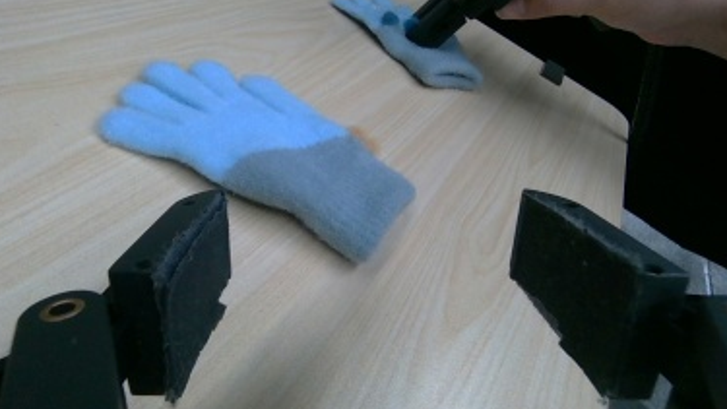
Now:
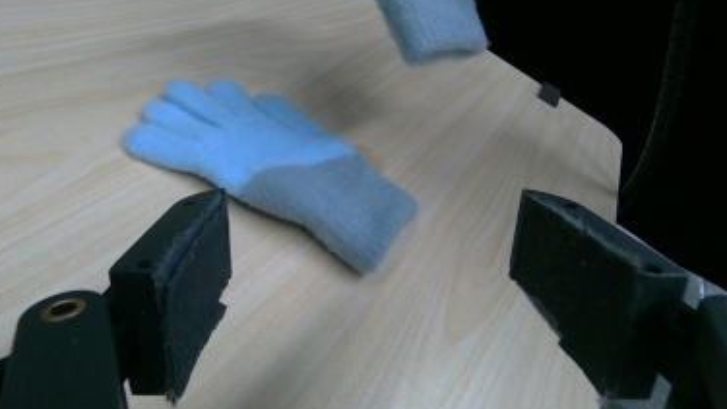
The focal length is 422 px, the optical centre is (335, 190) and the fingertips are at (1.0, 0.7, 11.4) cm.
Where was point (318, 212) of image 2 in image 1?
[307, 198]
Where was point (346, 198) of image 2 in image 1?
[337, 183]
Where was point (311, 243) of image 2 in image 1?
[300, 231]
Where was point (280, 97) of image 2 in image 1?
[268, 78]
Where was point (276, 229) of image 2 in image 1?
[262, 217]
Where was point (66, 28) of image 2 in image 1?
[38, 7]
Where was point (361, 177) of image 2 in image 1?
[354, 160]
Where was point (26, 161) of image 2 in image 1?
out of view
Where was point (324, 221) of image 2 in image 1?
[314, 208]
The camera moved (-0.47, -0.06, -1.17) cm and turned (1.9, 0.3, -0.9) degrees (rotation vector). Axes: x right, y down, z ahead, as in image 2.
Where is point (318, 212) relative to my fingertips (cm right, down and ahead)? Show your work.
Same point in image 1: (307, 198)
Lens distortion: small
Corrected for the turn = (307, 198) rotated by (-1.9, -0.3, 0.9) degrees = (305, 212)
Disparity in x = 305 - 318 = -13 px
Pixels from centre = 305 - 335 = -30 px
Depth = (focal length * move right - pixels from centre * move ahead) / disparity = (422 * (-0.47) - (-30) * (-1.17)) / (-13) = (-198.34 - 35.1) / (-13) = -233.44 / (-13) = 18.0 cm
Right of the camera = (x - centre x) * depth / focal length = (318 - 335) * 18.0 / 422 = -0.7 cm
Down from the camera = (y - centre y) * depth / focal length = (212 - 190) * 18.0 / 422 = 0.9 cm
Offset = (right, down, depth) - fingertips = (-0.7, 0.9, 18.0) - (1.0, 0.7, 11.4) = (-1.7, 0.2, 6.6) cm
Between the fingers? no
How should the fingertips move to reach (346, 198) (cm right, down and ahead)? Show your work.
Same point in image 1: (337, 183)
Lens distortion: small
Corrected for the turn = (337, 183) rotated by (-1.9, -0.3, 0.9) degrees = (335, 197)
Disparity in x = 335 - 346 = -11 px
Pixels from centre = 335 - 335 = 0 px
Depth = (focal length * move right - pixels from centre * move ahead) / disparity = (422 * (-0.47) - 0 * (-1.17)) / (-11) = (-198.34 - 0) / (-11) = -198.34 / (-11) = 18.0 cm
Right of the camera = (x - centre x) * depth / focal length = (346 - 335) * 18.0 / 422 = 0.5 cm
Down from the camera = (y - centre y) * depth / focal length = (198 - 190) * 18.0 / 422 = 0.3 cm
Offset = (right, down, depth) - fingertips = (0.5, 0.3, 18.0) - (1.0, 0.7, 11.4) = (-0.5, -0.4, 6.6) cm
Between the fingers? no
